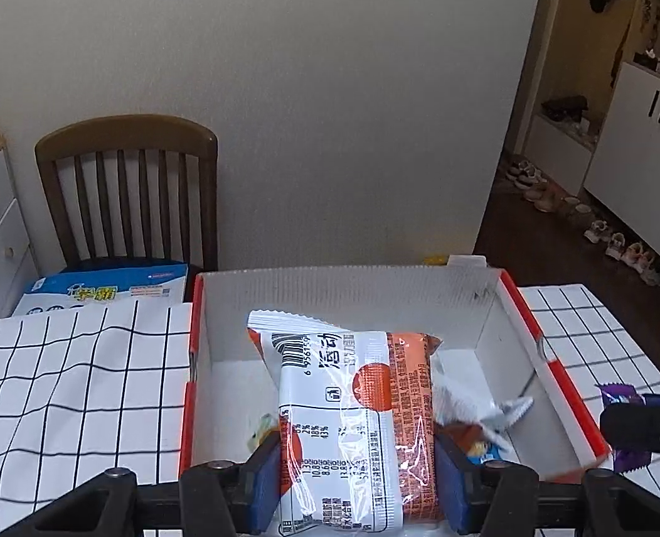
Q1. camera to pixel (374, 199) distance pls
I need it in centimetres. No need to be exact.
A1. 124 centimetres.

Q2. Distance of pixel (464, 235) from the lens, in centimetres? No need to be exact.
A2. 138 centimetres.

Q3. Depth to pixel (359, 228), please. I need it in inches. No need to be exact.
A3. 51 inches.

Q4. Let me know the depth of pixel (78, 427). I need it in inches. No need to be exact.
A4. 14 inches.

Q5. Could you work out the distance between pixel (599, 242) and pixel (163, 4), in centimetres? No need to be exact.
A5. 227 centimetres.

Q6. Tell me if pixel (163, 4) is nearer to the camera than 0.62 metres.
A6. No.

